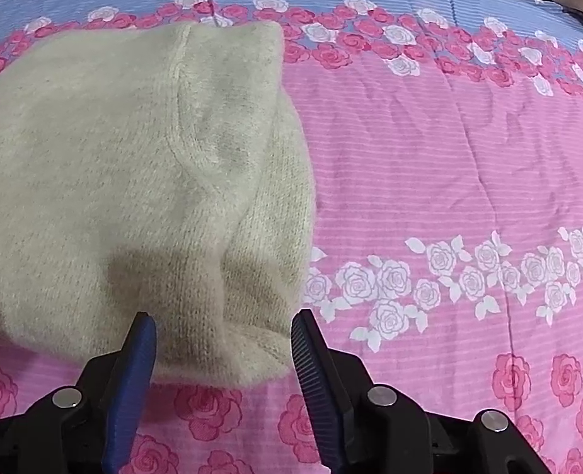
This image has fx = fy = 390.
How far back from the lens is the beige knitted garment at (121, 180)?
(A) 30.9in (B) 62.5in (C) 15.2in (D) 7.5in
(D) 7.5in
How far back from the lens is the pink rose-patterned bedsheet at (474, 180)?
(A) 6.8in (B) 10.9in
(B) 10.9in
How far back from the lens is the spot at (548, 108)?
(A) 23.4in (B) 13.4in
(B) 13.4in
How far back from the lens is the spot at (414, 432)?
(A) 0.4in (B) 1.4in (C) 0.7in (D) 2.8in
(D) 2.8in
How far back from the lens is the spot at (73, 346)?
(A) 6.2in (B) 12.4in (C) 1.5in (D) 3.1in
(A) 6.2in
